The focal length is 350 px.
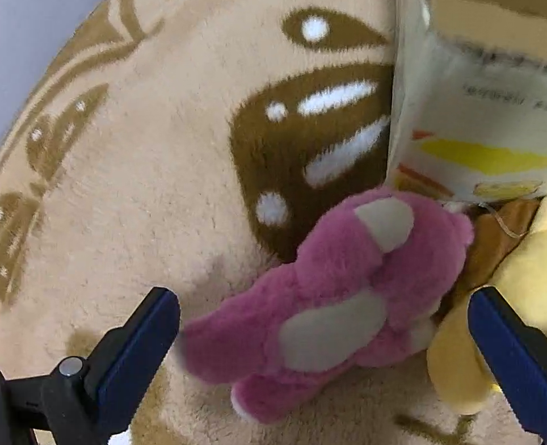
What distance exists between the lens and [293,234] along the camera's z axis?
6.41 inches

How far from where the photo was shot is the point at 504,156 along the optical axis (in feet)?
0.290

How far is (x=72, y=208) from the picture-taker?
197mm

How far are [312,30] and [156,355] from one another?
7.32 inches

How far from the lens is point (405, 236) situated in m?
0.108

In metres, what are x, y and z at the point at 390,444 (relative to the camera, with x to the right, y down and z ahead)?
(0.049, 0.105, 0.133)

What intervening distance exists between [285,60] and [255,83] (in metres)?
0.022

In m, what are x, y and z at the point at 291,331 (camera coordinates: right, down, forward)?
(0.005, 0.037, 0.114)

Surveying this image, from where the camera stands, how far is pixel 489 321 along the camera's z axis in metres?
0.086

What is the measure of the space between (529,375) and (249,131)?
0.527 ft

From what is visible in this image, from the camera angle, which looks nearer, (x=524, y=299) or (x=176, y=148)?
(x=524, y=299)

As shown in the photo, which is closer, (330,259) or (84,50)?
(330,259)

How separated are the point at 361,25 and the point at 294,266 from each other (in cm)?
15.0

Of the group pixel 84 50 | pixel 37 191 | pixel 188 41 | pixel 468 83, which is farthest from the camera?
pixel 84 50

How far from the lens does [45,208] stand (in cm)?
20.2

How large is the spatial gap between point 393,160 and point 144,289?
13.8 cm

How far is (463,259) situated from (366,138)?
0.256 ft

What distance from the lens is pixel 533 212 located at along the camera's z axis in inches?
4.40

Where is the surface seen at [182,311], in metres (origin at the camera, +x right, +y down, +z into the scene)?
(-0.046, 0.044, 0.168)

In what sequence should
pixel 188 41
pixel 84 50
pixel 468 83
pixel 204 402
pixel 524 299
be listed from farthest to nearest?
pixel 84 50, pixel 188 41, pixel 204 402, pixel 524 299, pixel 468 83

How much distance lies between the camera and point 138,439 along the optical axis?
15.6cm

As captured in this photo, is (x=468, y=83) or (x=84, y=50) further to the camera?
(x=84, y=50)

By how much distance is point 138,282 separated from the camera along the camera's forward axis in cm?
17.7
